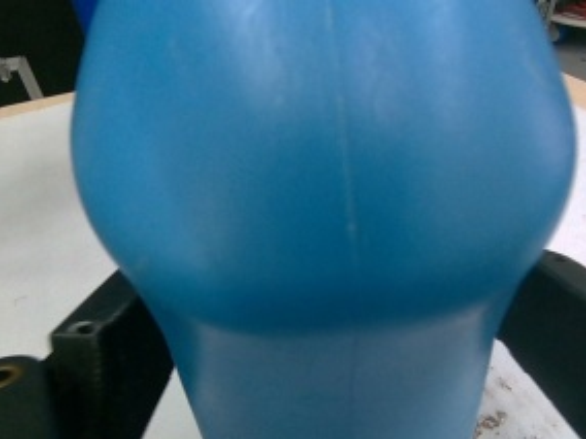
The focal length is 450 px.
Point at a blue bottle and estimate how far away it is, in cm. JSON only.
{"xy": [322, 143], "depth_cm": 4.6}
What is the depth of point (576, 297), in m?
0.075
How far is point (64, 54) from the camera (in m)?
1.625
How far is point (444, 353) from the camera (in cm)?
6.0
